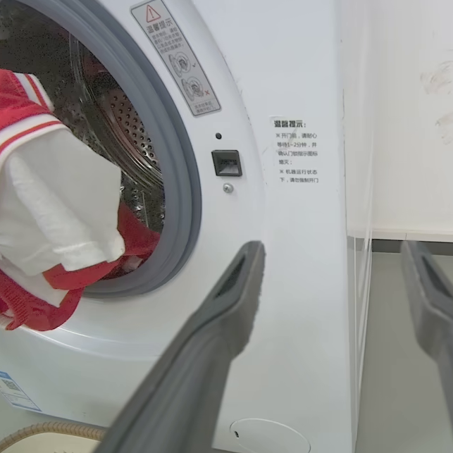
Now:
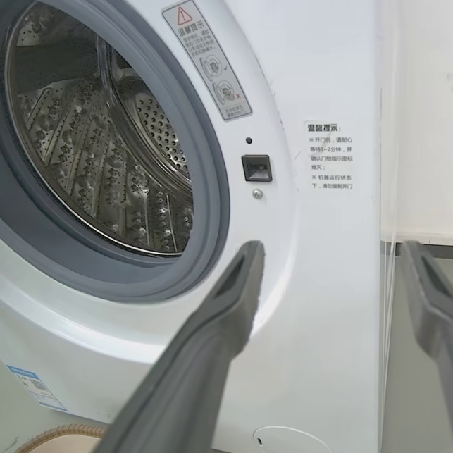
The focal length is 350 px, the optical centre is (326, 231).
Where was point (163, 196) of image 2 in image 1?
[138, 193]
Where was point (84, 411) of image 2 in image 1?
[57, 410]
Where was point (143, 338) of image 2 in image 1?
[120, 335]
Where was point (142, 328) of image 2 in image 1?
[119, 325]
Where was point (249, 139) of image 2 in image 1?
[218, 135]
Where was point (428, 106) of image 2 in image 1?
[403, 104]
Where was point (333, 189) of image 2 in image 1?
[300, 183]
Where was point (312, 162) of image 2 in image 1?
[279, 157]
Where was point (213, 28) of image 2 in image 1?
[181, 26]
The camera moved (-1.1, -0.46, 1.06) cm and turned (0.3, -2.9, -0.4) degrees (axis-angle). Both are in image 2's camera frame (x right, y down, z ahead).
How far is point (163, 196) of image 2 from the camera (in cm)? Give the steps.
In image 1: (138, 193)
Lens distortion: small
With the camera's turn undone = (138, 193) rotated by (-0.3, 2.9, 0.4) degrees = (161, 195)
Parallax in x = 161 − 163 = -2 px, too small to triangulate
Depth ≈ 71.9 cm
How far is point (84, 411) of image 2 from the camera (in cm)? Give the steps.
In image 1: (57, 410)
Lens distortion: too large to triangulate
Depth ≈ 57.8 cm
